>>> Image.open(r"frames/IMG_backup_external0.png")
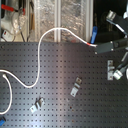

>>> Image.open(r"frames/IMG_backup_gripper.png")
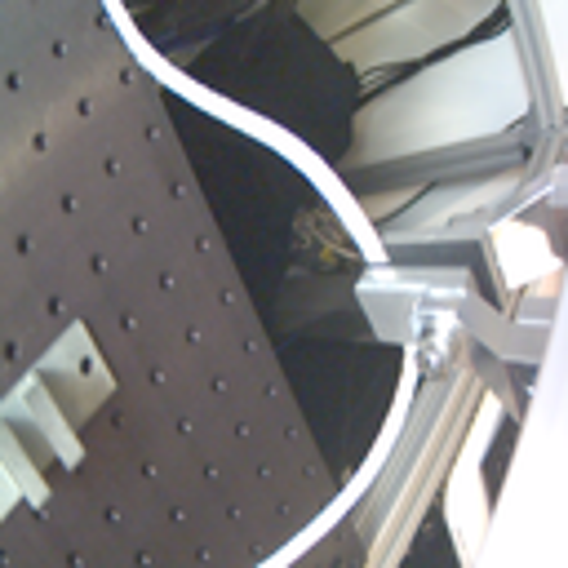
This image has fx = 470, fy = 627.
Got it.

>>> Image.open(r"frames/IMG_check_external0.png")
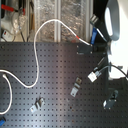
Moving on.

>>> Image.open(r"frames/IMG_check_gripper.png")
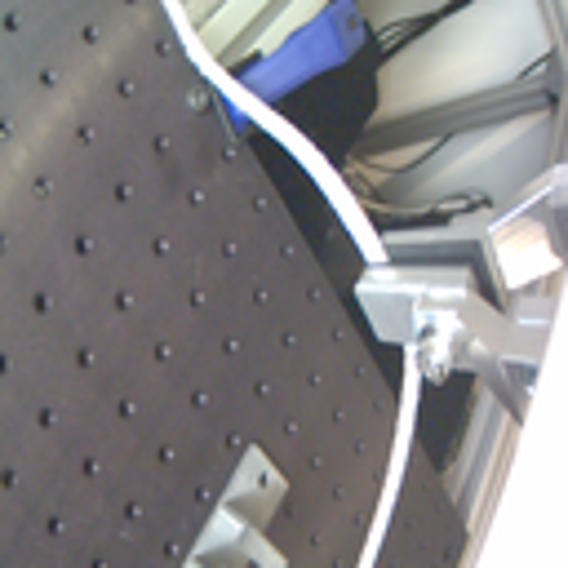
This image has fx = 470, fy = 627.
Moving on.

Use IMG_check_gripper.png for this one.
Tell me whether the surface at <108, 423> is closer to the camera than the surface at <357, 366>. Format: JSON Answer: {"estimate": true}
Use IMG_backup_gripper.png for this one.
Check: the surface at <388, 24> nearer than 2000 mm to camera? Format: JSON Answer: {"estimate": true}
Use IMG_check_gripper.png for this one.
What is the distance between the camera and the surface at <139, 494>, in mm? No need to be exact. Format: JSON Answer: {"estimate_mm": 192}
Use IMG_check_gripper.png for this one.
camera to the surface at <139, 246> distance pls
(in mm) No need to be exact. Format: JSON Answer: {"estimate_mm": 195}
